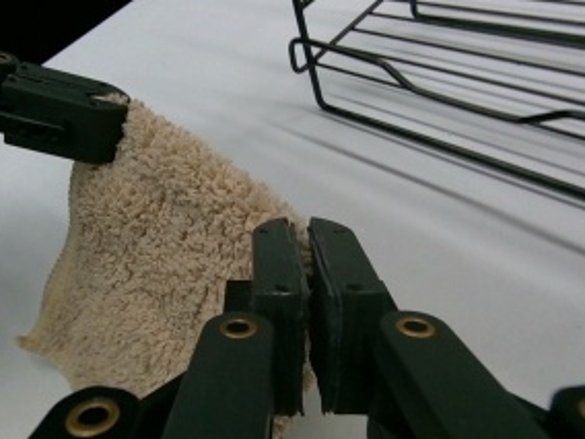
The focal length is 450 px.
Prompt: The surface at 345,176 farther than the surface at 186,225 by in centimeters? Answer in a sentence.
Response: How much farther the surface at 345,176 is than the surface at 186,225 from the camera: 8.9 cm.

Prompt: What's the distance to the surface at 563,341 from the camera position in centimeters? Answer in a sentence.
Response: In camera coordinates, the surface at 563,341 has a depth of 16.9 cm.

Prompt: Can you tell how far the surface at 559,376 is from the camera in centimeters? Answer in a sentence.
Response: The depth of the surface at 559,376 is 16.2 cm.

Prompt: Can you tell how far the surface at 246,367 is from the camera in centimeters? Answer in a sentence.
Response: The surface at 246,367 lies at roughly 6.1 cm from the camera.

Prompt: How far back from the lens is the surface at 291,322 in centimeters? Answer in a sentence.
Response: The distance between the lens and the surface at 291,322 is 7.7 cm.

Prompt: The surface at 417,215 is how far from the camera in centimeters? Answer in a sentence.
Response: As far as I can tell, the surface at 417,215 is 21.6 cm from the camera.

